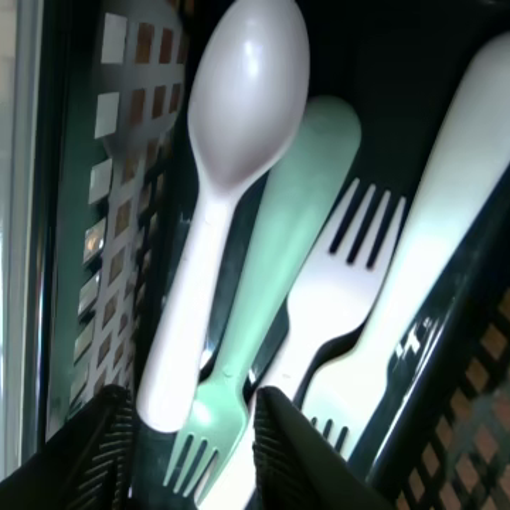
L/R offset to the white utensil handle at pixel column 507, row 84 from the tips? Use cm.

right 8.5cm

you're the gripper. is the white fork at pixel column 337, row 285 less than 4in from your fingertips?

yep

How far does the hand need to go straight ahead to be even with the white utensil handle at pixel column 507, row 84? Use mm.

59mm

